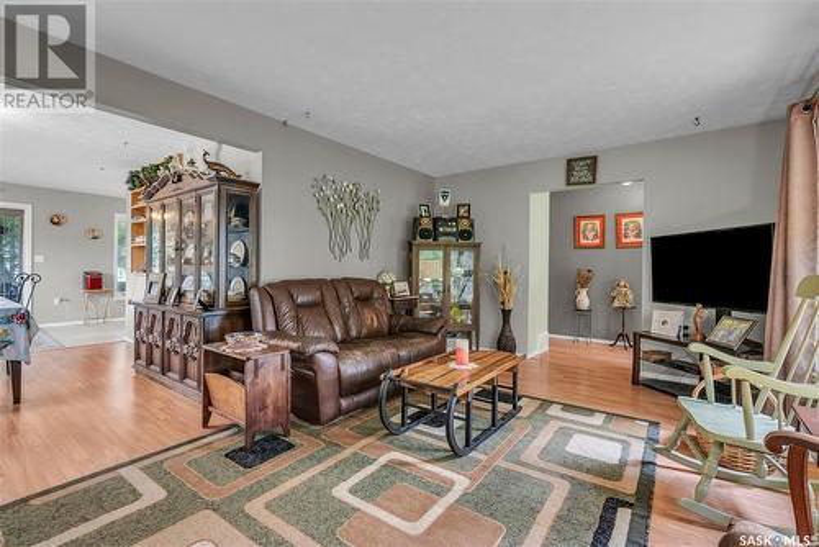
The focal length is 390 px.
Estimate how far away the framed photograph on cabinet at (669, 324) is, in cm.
367.8
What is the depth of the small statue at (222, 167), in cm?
331.2
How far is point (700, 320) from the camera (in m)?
3.371
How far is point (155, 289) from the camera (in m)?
3.932
